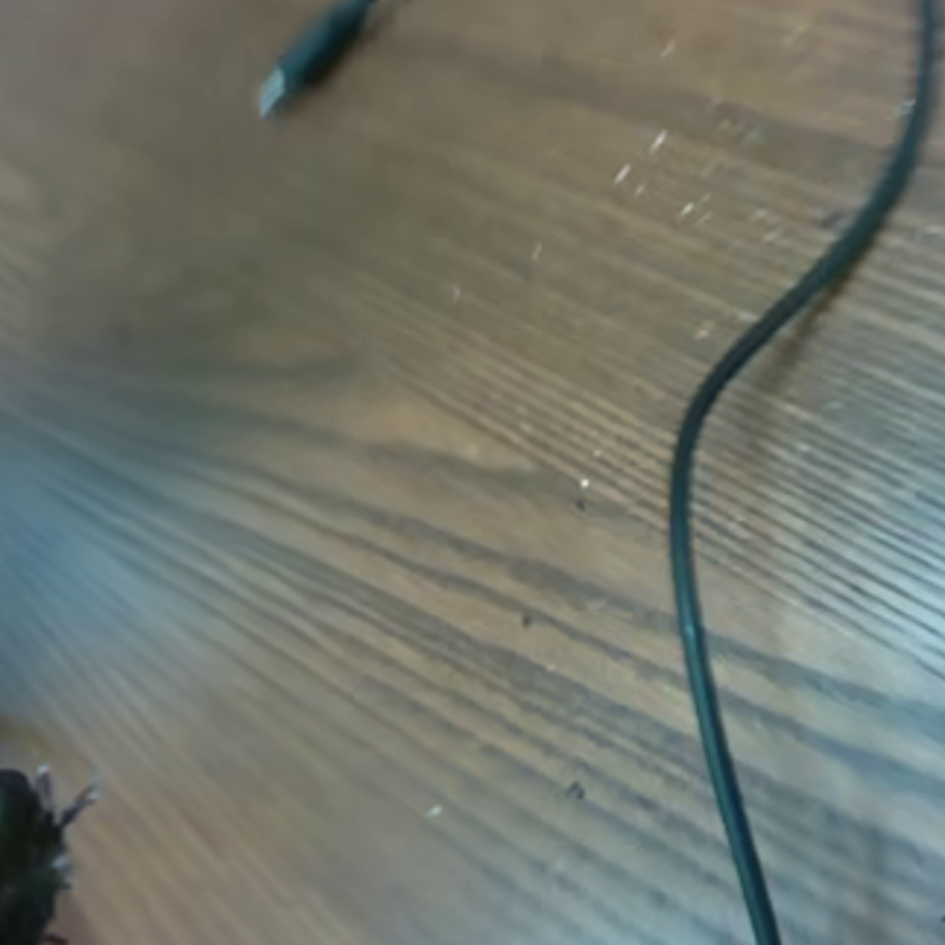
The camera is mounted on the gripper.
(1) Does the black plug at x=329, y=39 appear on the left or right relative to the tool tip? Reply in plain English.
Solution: To reach the black plug at x=329, y=39, the hand has to go left.
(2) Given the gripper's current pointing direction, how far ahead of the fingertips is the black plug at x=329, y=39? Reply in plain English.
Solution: The black plug at x=329, y=39 lies ahead of the gripper tips, along the gripper axis, by 231 millimetres.
